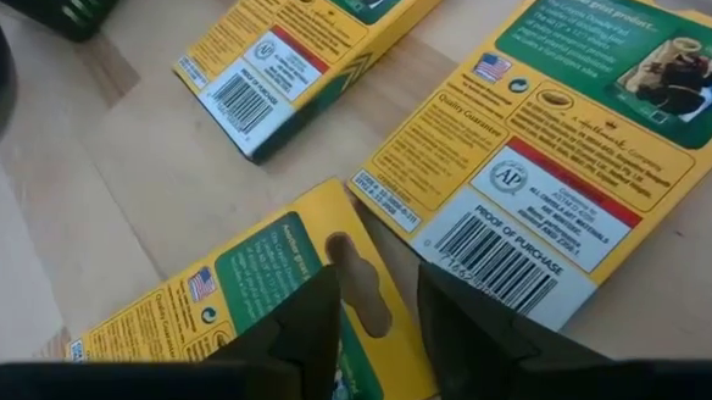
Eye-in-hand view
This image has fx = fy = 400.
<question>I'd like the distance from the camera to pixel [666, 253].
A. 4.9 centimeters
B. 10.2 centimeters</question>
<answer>B. 10.2 centimeters</answer>
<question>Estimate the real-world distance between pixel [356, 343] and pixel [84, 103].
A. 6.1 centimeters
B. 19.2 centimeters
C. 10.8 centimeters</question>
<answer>B. 19.2 centimeters</answer>
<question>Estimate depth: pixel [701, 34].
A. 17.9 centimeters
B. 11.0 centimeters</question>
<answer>B. 11.0 centimeters</answer>
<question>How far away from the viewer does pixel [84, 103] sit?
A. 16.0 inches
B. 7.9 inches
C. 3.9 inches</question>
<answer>B. 7.9 inches</answer>
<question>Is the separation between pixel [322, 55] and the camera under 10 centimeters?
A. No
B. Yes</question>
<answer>A. No</answer>
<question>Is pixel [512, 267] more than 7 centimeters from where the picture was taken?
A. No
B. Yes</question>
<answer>B. Yes</answer>
